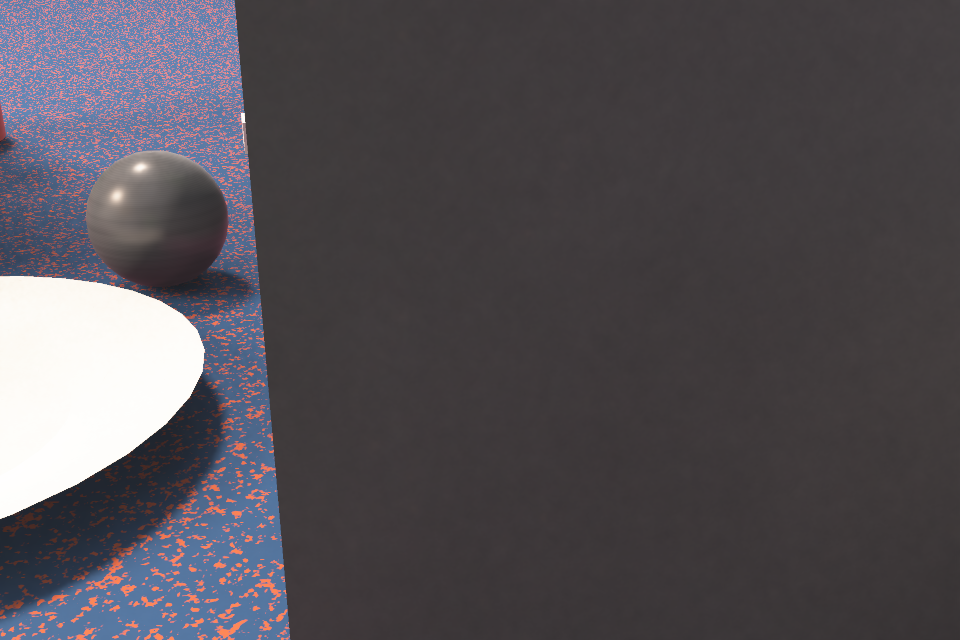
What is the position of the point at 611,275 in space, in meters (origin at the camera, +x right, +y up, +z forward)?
(0.020, 0.007, 0.151)

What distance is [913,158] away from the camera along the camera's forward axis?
147 millimetres

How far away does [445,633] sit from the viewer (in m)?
0.174

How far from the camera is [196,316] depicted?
34.3cm

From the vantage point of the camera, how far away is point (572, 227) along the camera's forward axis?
0.483 feet

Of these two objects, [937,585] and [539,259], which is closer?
[539,259]

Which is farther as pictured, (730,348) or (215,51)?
(215,51)

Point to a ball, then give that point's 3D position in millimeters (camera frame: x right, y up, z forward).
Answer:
(157,218), at (-110, 35, 340)

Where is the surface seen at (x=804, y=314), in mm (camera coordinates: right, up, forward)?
(51, 1, 156)

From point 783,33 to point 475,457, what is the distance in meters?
0.079

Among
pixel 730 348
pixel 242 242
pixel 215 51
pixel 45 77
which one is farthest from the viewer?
pixel 215 51

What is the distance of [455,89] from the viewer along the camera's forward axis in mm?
138

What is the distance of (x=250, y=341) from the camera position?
0.323 m

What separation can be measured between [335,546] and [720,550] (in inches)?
2.59

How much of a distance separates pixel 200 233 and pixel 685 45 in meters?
0.246

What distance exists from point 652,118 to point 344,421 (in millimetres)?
66

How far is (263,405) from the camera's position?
282 mm

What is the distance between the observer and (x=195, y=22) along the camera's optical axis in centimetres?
118.8
